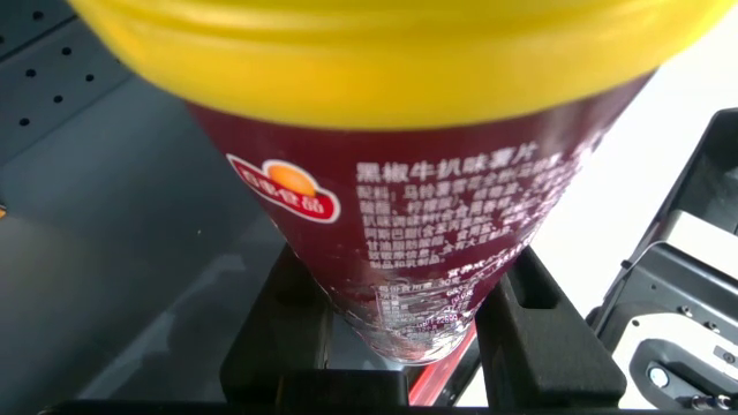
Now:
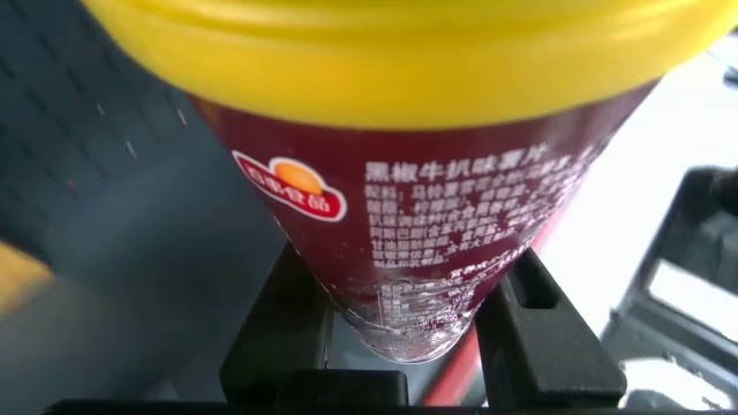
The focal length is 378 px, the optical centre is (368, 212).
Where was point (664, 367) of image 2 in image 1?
[679, 320]
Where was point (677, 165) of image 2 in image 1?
[703, 109]
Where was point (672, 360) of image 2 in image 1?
[688, 315]
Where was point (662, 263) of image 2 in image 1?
[682, 214]
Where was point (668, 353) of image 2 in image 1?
[683, 308]
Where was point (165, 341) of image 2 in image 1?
[134, 287]
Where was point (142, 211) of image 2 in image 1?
[105, 144]
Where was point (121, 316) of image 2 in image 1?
[83, 259]
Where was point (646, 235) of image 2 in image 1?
[665, 184]
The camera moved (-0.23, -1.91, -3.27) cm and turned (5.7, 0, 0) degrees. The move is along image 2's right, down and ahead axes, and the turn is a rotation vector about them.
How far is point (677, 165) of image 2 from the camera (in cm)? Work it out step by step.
In image 1: (703, 109)
Lens distortion: small
With the camera's turn undone = (703, 109) rotated by (-5.7, 0, 0) degrees = (696, 148)
Disparity in x = 696 - 677 = 19 px
Pixels from centre = 696 - 368 = 328 px
Depth = (focal length × move right - pixels from centre × move ahead) / disparity = (378 × (-0.23) - 328 × (-3.27)) / 19 = (-86.94 - (-1072.56)) / 19 = 985.62 / 19 = 51.9 cm
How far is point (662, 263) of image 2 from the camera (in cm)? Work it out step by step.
In image 1: (682, 214)
Lens distortion: small
With the camera's turn undone = (682, 214) rotated by (-5.7, 0, 0) degrees = (684, 252)
Disparity in x = 684 - 662 = 22 px
Pixels from centre = 684 - 368 = 316 px
Depth = (focal length × move right - pixels from centre × move ahead) / disparity = (378 × (-0.23) - 316 × (-3.27)) / 22 = (-86.94 - (-1033.32)) / 22 = 946.38 / 22 = 43.0 cm
